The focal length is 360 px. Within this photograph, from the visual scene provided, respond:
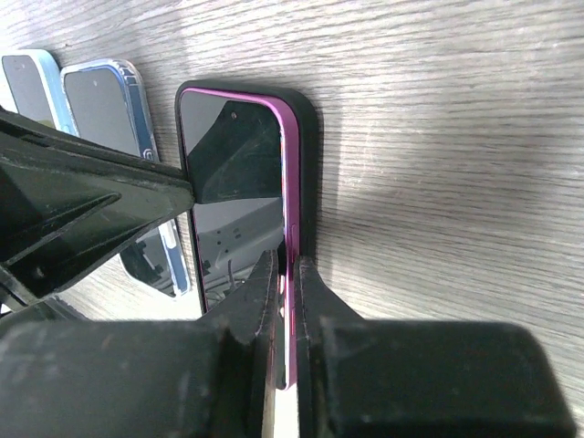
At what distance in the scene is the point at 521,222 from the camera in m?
0.106

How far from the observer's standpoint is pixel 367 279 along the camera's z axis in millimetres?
149

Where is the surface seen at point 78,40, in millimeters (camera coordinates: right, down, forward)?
(-129, -107, 212)

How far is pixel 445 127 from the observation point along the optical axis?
4.29 inches

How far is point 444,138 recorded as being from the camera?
11.0 cm

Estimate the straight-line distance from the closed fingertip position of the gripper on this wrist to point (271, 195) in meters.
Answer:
0.029

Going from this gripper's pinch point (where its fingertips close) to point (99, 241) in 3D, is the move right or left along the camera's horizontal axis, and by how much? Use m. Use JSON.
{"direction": "left", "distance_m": 0.085}

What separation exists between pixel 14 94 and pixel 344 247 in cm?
28.5

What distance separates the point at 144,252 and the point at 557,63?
235mm

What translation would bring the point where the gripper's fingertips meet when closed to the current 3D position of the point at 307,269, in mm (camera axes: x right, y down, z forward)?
(8, -1, -32)

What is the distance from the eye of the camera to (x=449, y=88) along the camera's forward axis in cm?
10.4

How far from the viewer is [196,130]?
0.161m

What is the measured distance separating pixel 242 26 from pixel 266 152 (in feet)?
0.169

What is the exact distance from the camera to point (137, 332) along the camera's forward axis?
0.110 feet

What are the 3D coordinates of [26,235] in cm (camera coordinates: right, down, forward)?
(-10.6, 0.7, 14.0)

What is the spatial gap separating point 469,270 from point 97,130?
21.5 cm

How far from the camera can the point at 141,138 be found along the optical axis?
0.629ft

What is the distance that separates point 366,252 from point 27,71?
0.846 feet

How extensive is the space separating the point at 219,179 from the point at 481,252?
0.358ft

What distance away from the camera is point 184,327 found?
0.116ft

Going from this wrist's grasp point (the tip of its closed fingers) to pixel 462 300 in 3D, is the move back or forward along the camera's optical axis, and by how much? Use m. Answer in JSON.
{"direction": "back", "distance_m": 0.023}

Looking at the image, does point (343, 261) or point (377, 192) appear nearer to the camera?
point (377, 192)

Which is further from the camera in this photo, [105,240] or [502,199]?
[105,240]

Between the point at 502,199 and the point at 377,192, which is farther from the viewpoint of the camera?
the point at 377,192

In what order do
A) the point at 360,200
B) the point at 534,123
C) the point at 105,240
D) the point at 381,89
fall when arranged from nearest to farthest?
the point at 534,123, the point at 381,89, the point at 360,200, the point at 105,240

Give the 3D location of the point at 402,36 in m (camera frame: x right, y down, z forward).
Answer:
(0.033, -0.055, 0.106)

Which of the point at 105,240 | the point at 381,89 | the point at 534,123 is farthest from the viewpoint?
the point at 105,240
